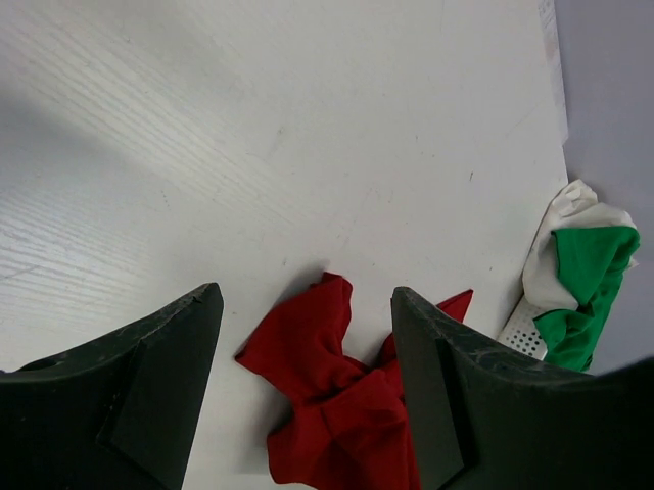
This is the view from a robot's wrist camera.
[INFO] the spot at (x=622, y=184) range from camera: 0.67 m
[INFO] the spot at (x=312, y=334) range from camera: 0.31 m
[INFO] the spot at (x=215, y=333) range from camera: 0.14 m
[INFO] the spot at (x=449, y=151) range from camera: 0.40 m
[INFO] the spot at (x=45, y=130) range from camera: 0.18 m
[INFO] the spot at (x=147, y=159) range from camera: 0.21 m
